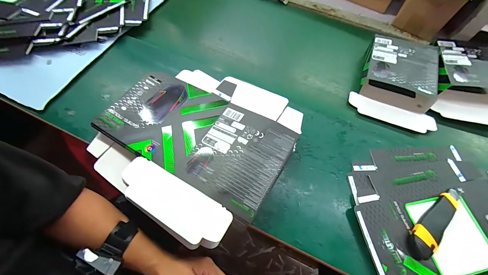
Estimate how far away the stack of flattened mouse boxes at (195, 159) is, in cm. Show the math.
Edge pixels: (108, 106), (250, 222)
Actual span across the line of sight ~ 36.2 cm
Span in pixels = sqrt((250 - 108)**2 + (222 - 106)**2) = 183 px
Focal length ~ 210 px
Distance = focal length * actual span / span in pixels = 210 * 36.2 / 183 = 41.5 cm
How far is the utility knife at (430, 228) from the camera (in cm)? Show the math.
Edge pixels: (452, 188), (416, 259)
Actual span across the line of sight ~ 13.9 cm
Span in pixels = sqrt((452 - 416)**2 + (259 - 188)**2) = 80 px
Distance = focal length * actual span / span in pixels = 210 * 13.9 / 80 = 36.5 cm
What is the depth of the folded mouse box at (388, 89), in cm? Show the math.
Edge pixels: (394, 37), (394, 125)
Actual span across the line of sight ~ 22.1 cm
Span in pixels = 125 - 37 = 88 px
Distance = focal length * actual span / span in pixels = 210 * 22.1 / 88 = 52.7 cm
